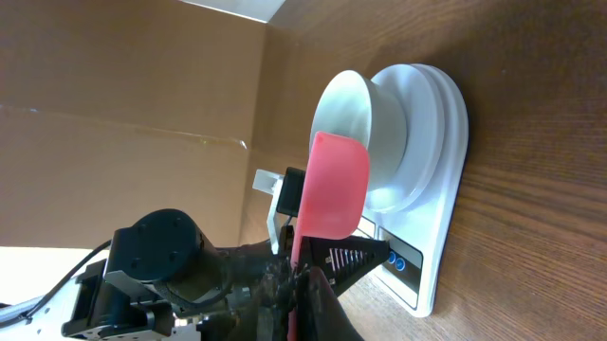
the scale at (405, 219) left or right of hand = right
